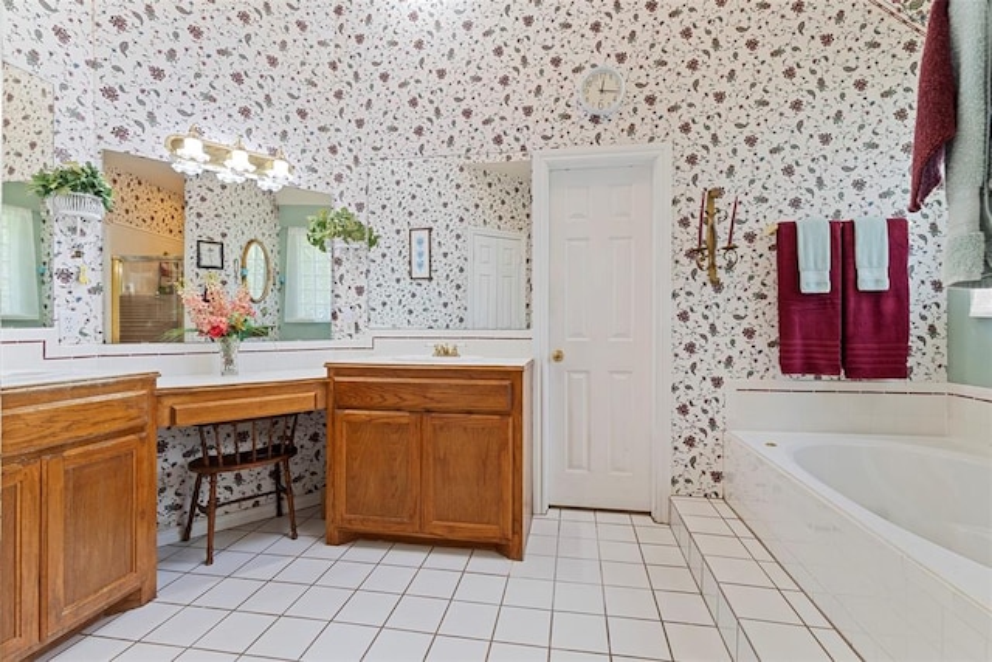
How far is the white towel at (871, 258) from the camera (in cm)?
226.2
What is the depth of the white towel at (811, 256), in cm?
230.7
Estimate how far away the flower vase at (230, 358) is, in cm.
237.7
